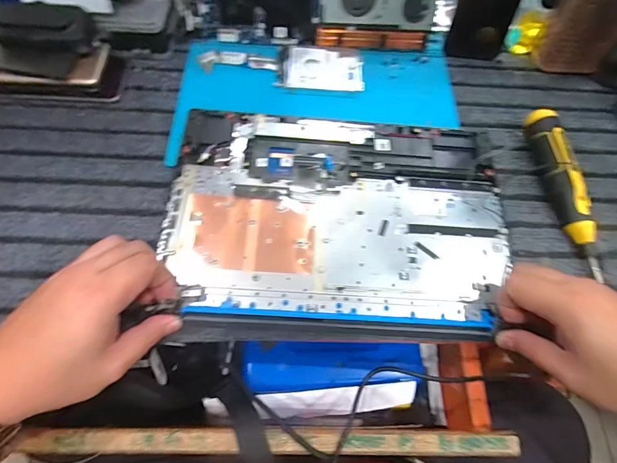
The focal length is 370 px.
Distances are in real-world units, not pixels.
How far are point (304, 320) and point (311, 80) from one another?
1.013 ft

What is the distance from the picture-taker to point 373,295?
0.35 metres

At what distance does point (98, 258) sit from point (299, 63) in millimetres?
347

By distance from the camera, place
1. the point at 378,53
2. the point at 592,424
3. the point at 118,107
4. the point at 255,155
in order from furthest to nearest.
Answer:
the point at 592,424 → the point at 378,53 → the point at 118,107 → the point at 255,155

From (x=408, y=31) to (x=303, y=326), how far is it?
0.41 meters

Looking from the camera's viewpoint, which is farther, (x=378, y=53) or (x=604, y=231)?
(x=378, y=53)

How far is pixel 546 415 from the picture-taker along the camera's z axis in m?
0.45

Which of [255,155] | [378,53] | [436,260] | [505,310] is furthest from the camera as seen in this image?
[378,53]

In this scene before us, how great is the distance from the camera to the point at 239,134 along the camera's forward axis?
0.43m

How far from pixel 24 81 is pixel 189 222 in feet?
0.87

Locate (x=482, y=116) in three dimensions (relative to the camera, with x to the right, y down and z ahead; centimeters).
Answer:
(22.4, -14.8, 47.1)

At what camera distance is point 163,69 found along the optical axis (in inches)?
19.32

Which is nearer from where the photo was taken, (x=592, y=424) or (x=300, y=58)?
(x=300, y=58)

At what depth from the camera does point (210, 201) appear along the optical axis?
0.39 meters

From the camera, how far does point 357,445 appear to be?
31.1 centimetres

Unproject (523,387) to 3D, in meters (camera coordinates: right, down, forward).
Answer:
(0.278, 0.202, 0.472)

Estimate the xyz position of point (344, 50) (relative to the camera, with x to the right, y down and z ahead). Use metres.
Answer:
(0.050, -0.248, 0.509)

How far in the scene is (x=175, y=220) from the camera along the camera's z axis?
0.38 meters

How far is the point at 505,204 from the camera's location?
0.41m

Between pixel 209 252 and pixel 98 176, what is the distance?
16.4cm

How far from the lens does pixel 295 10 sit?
48.3 cm

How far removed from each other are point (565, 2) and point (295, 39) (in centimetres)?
34.7

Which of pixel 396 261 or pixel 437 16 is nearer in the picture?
pixel 396 261
